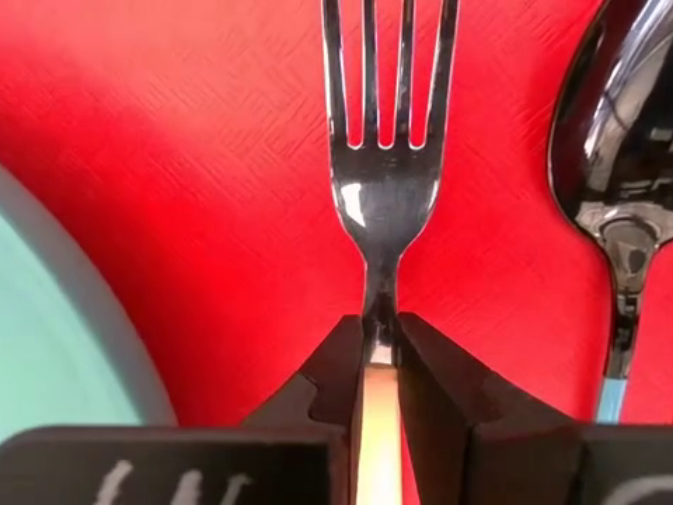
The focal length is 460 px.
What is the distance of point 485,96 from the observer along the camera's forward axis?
0.323ft

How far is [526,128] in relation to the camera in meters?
0.10

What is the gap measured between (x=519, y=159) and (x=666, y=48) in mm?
33

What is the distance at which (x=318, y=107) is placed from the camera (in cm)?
10.5

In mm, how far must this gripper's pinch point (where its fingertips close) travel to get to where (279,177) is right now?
44

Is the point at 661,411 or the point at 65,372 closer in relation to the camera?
the point at 661,411

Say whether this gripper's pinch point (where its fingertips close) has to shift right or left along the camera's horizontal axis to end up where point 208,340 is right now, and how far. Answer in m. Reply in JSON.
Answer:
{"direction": "left", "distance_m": 0.046}

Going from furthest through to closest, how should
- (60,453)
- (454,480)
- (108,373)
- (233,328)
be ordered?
(233,328) → (108,373) → (454,480) → (60,453)

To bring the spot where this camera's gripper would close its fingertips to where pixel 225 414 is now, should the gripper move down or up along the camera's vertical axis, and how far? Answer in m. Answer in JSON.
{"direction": "down", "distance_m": 0.031}

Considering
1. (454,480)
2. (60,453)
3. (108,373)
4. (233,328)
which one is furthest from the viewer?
(233,328)

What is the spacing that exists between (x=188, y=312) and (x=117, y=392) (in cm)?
3.9

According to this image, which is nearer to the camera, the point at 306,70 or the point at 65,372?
the point at 306,70

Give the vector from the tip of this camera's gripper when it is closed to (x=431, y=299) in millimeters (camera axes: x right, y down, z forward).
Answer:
(15, -7, 5)

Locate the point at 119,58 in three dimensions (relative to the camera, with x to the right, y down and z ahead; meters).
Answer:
(-0.054, -0.049, 0.112)

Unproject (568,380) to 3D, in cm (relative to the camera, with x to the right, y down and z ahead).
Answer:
(5.8, 3.2, 11.3)

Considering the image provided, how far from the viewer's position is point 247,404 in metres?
0.14

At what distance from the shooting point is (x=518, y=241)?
4.17 inches

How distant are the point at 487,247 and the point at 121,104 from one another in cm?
9.9

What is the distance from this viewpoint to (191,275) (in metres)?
0.13

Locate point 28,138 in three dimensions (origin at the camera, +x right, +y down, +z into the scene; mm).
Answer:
(-86, -32, 124)

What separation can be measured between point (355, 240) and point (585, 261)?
0.175ft

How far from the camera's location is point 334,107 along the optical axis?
10.1cm

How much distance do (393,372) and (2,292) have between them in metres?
0.12

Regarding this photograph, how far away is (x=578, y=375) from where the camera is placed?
112 millimetres

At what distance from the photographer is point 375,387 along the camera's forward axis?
108 millimetres

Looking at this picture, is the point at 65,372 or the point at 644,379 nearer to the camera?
the point at 644,379
